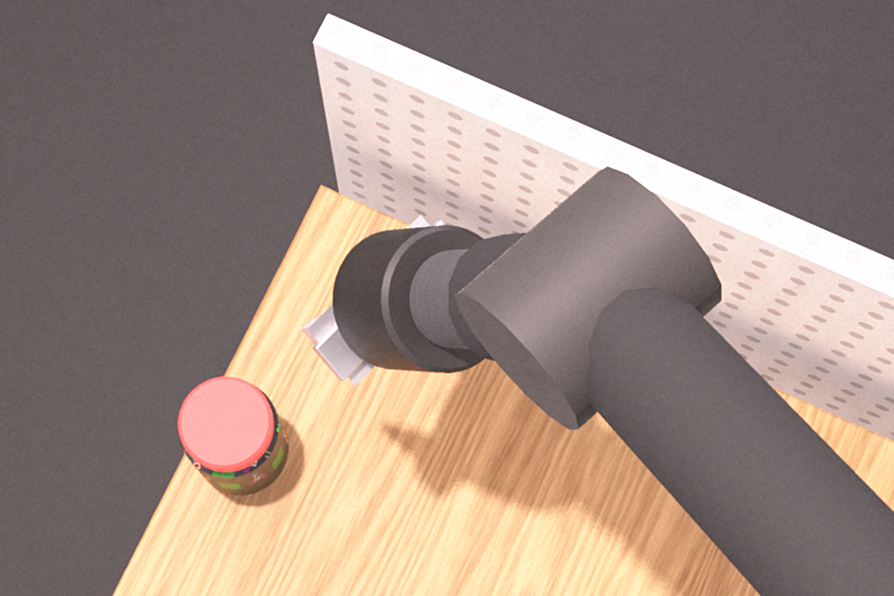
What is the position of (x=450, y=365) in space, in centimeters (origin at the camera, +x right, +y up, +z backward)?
(0.2, -3.2, -84.1)

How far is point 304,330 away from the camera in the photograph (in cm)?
92.5

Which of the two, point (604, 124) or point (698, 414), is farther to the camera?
point (604, 124)

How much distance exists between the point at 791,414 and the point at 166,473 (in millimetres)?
1210

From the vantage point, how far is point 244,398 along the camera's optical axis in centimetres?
104.8

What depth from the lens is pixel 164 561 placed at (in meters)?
1.12

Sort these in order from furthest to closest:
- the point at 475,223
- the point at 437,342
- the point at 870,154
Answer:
the point at 870,154, the point at 475,223, the point at 437,342

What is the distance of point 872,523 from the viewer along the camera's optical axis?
2.066 ft

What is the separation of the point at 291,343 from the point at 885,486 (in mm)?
398

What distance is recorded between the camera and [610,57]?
1.91m

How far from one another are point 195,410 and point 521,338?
0.40 metres

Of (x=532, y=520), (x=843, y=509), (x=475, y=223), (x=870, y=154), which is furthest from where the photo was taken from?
(x=870, y=154)

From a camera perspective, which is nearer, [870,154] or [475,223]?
[475,223]

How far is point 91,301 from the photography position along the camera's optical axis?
184.1cm

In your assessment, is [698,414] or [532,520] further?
[532,520]

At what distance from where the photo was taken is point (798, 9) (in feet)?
6.33

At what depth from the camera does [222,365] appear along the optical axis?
71.82 inches

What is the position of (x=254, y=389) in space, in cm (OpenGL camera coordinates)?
(-11.5, -5.5, -104.9)

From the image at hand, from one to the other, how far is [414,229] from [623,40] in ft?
3.67

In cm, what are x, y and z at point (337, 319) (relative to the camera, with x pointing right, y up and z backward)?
(-5.4, -1.1, -87.2)

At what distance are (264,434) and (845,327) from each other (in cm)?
36.3

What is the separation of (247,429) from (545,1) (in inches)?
39.41

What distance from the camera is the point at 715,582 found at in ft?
3.67
